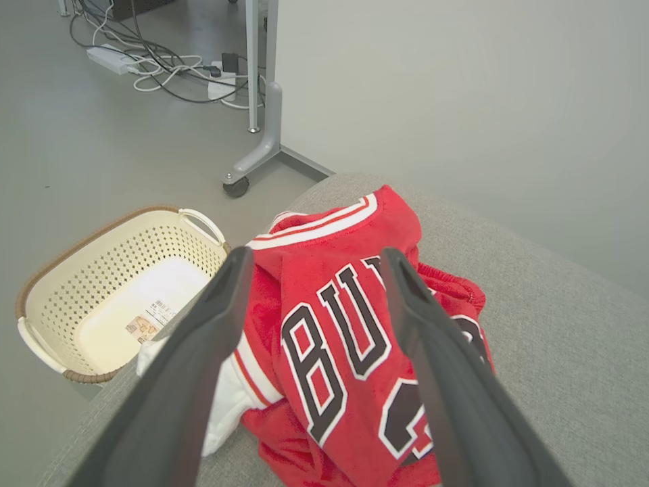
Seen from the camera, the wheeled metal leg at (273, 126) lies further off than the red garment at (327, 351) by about 72.9 cm.
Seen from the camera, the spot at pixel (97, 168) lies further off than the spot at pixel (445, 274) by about 60.0 cm.
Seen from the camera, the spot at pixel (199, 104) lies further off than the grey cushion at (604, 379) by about 88.1 cm.
